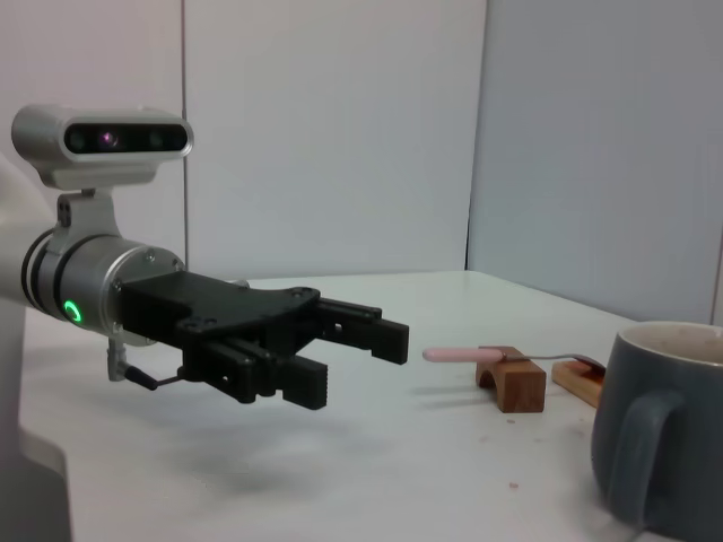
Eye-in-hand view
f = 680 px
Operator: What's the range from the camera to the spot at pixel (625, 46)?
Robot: 74.6 cm
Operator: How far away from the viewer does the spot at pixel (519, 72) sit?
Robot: 89.5 cm
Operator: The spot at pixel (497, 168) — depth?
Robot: 94.8 cm
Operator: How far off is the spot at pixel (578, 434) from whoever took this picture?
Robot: 44.2 cm
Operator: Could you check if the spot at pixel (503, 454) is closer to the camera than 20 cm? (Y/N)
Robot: N
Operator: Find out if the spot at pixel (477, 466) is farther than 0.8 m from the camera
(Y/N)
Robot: N
